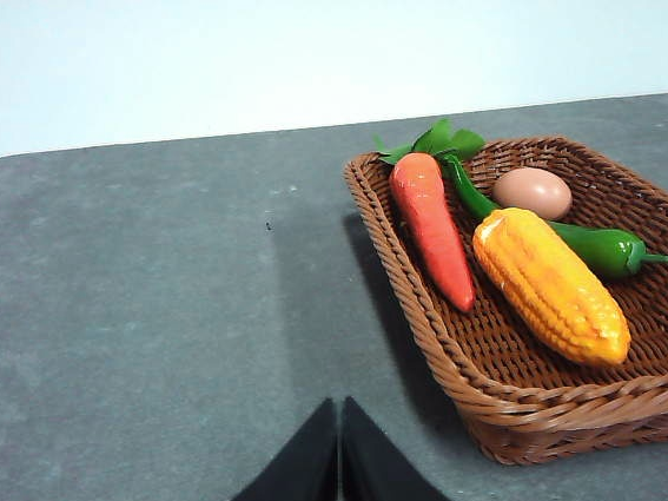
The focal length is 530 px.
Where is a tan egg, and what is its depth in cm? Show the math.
Position in the image: (533, 192)
Edge pixels: (496, 180), (571, 202)
Apparent size = sqrt((571 - 496)^2 + (202 - 180)^2) = 78 px
Real size: about 5.9 cm
Distance from the camera = focal length * real size / apparent size = 530 * 5.9 / 78 = 40.1 cm
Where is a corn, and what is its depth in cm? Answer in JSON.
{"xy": [551, 284], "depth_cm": 28.6}
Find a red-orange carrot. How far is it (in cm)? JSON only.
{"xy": [436, 224], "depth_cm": 36.2}
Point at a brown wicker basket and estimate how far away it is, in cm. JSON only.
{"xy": [427, 317], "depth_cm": 24.8}
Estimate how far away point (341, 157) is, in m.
0.62
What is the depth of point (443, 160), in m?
0.43
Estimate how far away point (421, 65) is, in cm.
70.4
